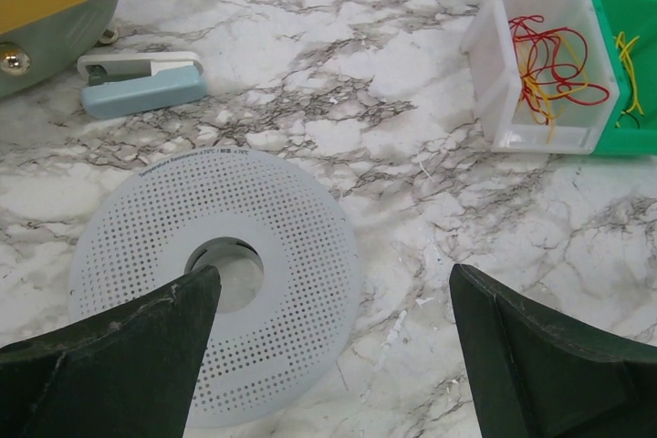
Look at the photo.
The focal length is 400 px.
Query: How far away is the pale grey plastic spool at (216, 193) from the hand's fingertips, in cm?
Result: 17.9 cm
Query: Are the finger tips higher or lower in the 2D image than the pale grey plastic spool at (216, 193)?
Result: lower
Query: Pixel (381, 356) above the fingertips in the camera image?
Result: no
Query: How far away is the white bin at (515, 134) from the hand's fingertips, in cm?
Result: 31.9 cm
